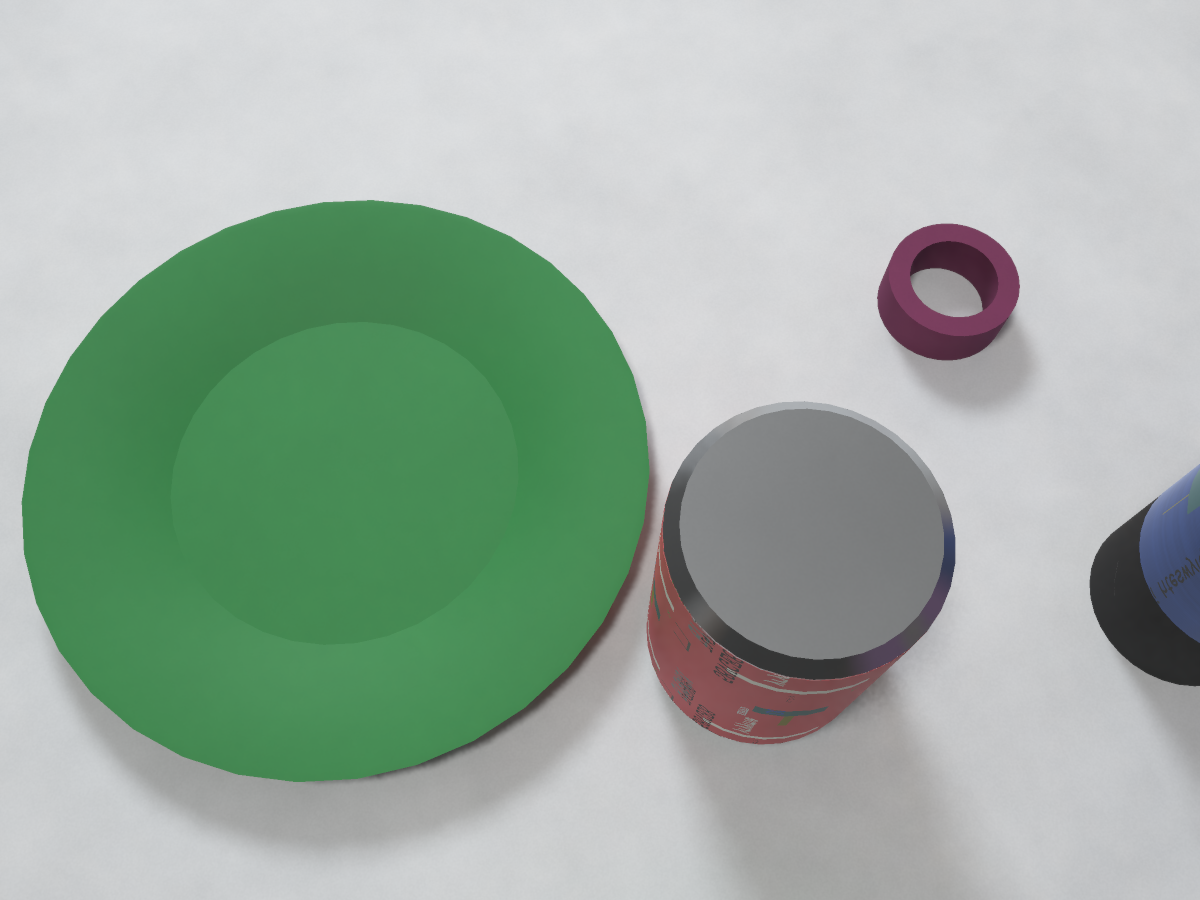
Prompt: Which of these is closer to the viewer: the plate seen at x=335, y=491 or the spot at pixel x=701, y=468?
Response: Looks like the spot at pixel x=701, y=468.

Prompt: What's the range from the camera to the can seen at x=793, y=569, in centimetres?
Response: Close to 28.7 centimetres.

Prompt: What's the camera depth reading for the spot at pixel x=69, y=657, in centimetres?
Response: Looks like 37.2 centimetres.

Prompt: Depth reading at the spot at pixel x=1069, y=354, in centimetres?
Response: Depth: 43.4 centimetres.

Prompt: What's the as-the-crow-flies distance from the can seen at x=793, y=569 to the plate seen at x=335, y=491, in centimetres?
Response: I get 18.6 centimetres.

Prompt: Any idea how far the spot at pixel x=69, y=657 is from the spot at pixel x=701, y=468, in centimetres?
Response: Roughly 21.8 centimetres.

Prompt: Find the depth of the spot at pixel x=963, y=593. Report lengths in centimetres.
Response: Approximately 39.8 centimetres.

